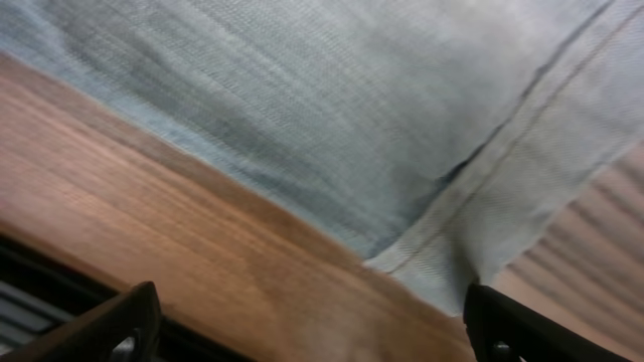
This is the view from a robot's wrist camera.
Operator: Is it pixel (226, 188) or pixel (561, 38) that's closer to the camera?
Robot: pixel (561, 38)
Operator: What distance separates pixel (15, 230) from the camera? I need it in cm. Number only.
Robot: 14.7
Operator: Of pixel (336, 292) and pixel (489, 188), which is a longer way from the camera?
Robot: pixel (336, 292)
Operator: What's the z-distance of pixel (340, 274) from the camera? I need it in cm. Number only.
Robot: 13.2
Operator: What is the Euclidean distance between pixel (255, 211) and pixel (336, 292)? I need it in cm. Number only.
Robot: 4.9
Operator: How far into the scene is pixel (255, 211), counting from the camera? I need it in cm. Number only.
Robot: 12.3
